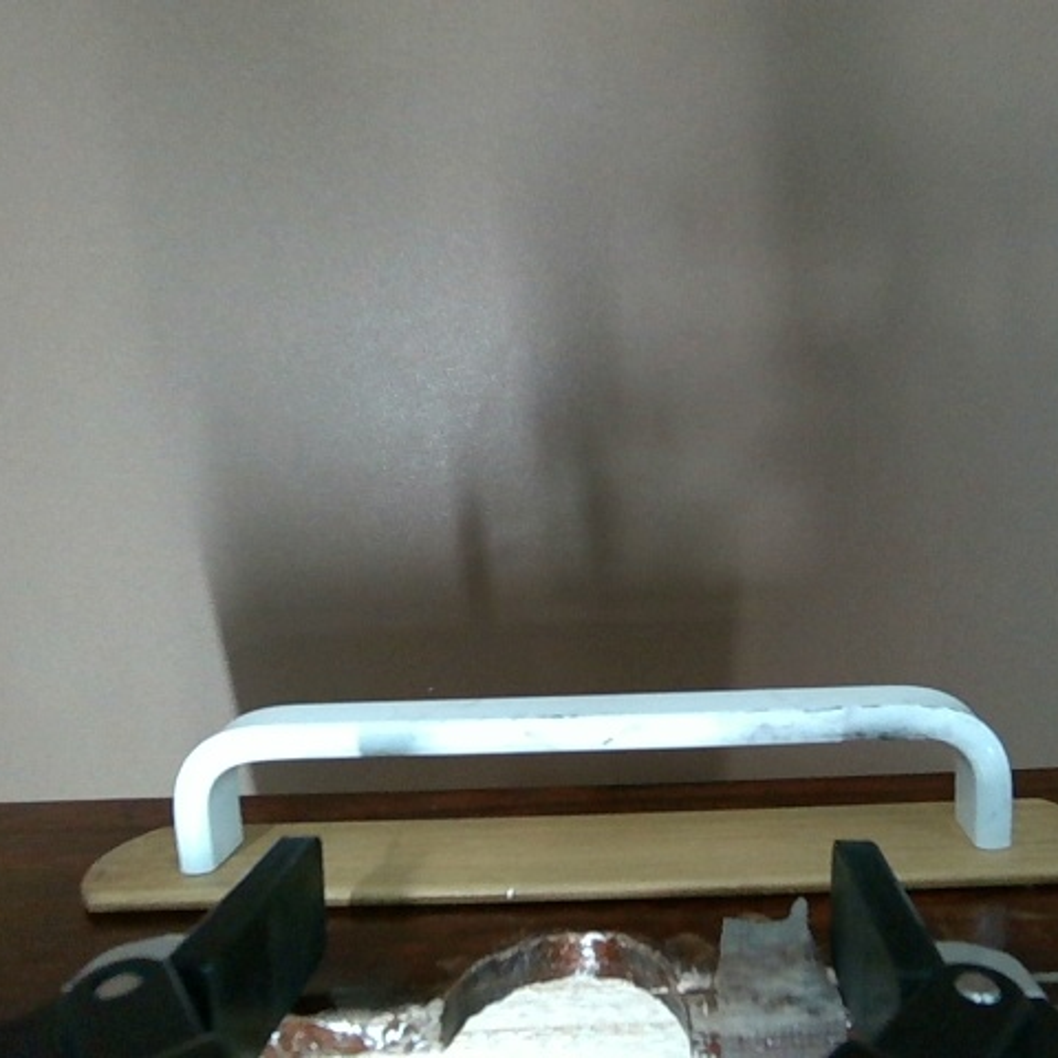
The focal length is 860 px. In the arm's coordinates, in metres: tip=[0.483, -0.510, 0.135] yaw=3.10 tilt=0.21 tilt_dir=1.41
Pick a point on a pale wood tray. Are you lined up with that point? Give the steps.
Pale wood tray: at (748, 849)
Where the gripper would land: (576, 861)
Error right in the picture ≈ 0.034 m
Error up in the picture ≈ -0.003 m
Picture right, in the arm's axes = (cos(yaw), sin(yaw)) = (cos(3.10), sin(3.10)) = (-0.999, 0.042)
Picture up, in the arm's axes = (-sin(yaw), cos(yaw)) = (-0.042, -0.999)
Move = error right × picture right + error up × picture up = 0.034 × (-0.999, 0.042) + (-0.003) × (-0.042, -0.999) = (-0.034, 0.004) m
Goal = tip + move = (0.483, -0.510) + (-0.034, 0.004) = (0.449, -0.506) m
Length of the move = √((-0.034)² + 0.004²) = 0.034 m
Lined up (within 0.02 m)? 0.034 ≥ 0.02, so no
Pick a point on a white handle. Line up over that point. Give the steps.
White handle: at (816, 715)
Where the gripper would land: (576, 861)
Error right in the picture ≈ 0.047 m
Error up in the picture ≈ 0.026 m
Picture right, in the arm's axes = (cos(yaw), sin(yaw)) = (cos(3.10), sin(3.10)) = (-0.999, 0.042)
Picture up, in the arm's axes = (-sin(yaw), cos(yaw)) = (-0.042, -0.999)
Move = error right × picture right + error up × picture up = 0.047 × (-0.999, 0.042) + 0.026 × (-0.042, -0.999) = (-0.048, -0.024) m
Goal = tip + move = (0.483, -0.510) + (-0.048, -0.024) = (0.435, -0.534) m
Length of the move = √((-0.048)² + (-0.024)²) = 0.054 m
Lined up already (within 0.02 m)? 0.054 ≥ 0.02, so no
